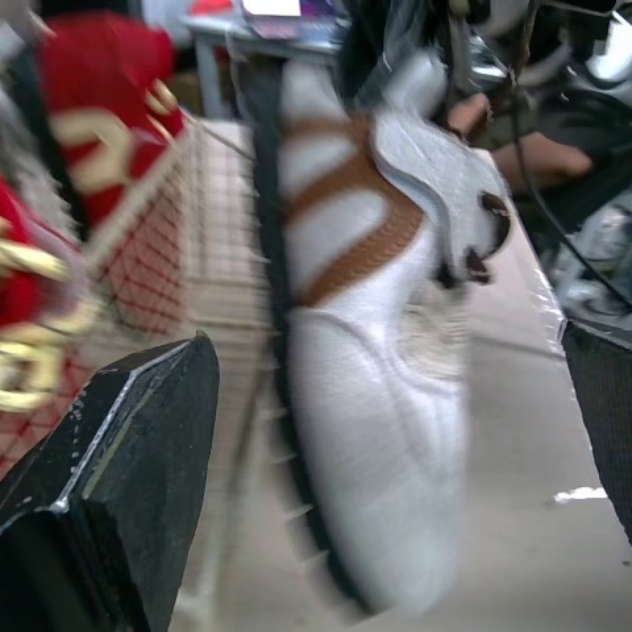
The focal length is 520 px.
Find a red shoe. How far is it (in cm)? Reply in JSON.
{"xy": [104, 65], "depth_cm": 22.9}
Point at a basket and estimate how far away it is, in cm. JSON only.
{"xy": [174, 262], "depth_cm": 30.3}
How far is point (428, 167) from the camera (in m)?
0.142
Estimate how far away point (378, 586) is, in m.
0.115
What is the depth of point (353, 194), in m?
0.139
